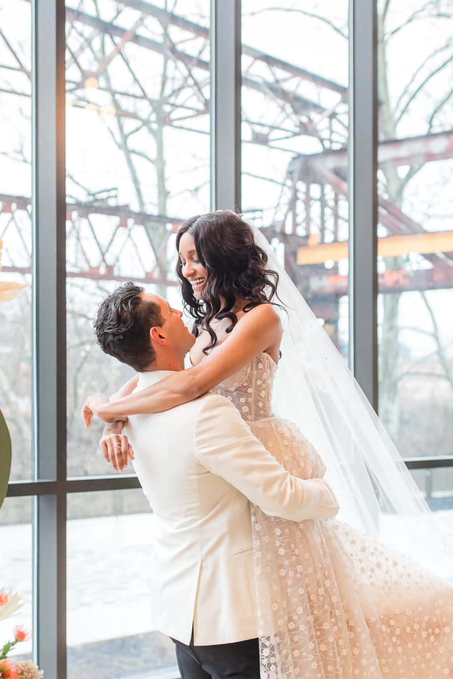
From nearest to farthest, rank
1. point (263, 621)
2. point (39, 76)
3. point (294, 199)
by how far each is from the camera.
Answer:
point (263, 621), point (39, 76), point (294, 199)

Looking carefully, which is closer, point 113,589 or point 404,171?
point 113,589

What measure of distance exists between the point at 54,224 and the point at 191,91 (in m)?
1.14

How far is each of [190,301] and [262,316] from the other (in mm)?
264

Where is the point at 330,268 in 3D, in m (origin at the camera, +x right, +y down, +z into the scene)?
(0.55, -0.38, 5.85)

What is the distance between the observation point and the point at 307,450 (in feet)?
8.58

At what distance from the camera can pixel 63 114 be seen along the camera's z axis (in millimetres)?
4503

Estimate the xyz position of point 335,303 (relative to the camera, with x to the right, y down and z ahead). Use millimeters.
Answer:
(581, -189, 5859)

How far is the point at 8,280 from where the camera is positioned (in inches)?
165

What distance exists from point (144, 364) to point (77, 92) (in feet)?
8.09

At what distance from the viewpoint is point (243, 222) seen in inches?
104

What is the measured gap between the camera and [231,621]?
2.42 m

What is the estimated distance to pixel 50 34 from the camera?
4.51 metres

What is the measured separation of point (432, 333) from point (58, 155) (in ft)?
9.24

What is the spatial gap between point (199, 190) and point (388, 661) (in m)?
2.98

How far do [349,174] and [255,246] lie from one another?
3430mm

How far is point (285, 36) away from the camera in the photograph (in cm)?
565

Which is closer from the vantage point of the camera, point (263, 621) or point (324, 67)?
point (263, 621)

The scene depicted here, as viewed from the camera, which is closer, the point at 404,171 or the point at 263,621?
the point at 263,621

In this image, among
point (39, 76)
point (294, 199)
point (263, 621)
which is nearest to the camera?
point (263, 621)

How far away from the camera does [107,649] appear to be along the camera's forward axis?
4.67 metres

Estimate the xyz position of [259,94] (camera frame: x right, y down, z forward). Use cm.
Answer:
(16, -122, 549)

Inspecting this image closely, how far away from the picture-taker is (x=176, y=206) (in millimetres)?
5072
